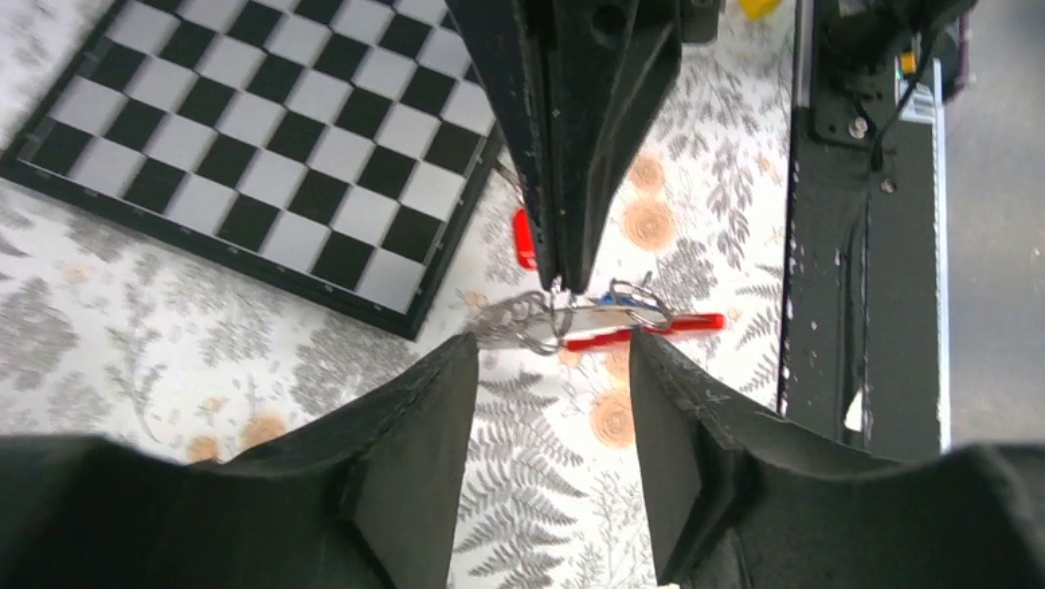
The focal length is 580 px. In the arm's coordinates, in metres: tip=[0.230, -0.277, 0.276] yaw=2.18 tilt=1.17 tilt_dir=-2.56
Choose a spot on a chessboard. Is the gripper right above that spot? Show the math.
Chessboard: pixel (263, 121)
Where the gripper would land: (523, 409)
Offset right in the picture ≈ -0.192 m
Offset up in the picture ≈ 0.198 m
Picture right, in the arm's axes = (cos(yaw), sin(yaw)) = (cos(2.18), sin(2.18)) = (-0.572, 0.820)
Picture up, in the arm's axes = (-sin(yaw), cos(yaw)) = (-0.820, -0.572)
Move = offset right * picture right + offset up * picture up = -0.192 * (-0.572, 0.820) + 0.198 * (-0.820, -0.572) = (-0.053, -0.271) m
New position = tip + move = (0.230, -0.277) + (-0.053, -0.271) = (0.177, -0.548) m
Length of the move = sqrt((-0.053)^2 + (-0.271)^2) = 0.276 m
Lined up (within 0.02 m)? 0.276 >= 0.02, so no
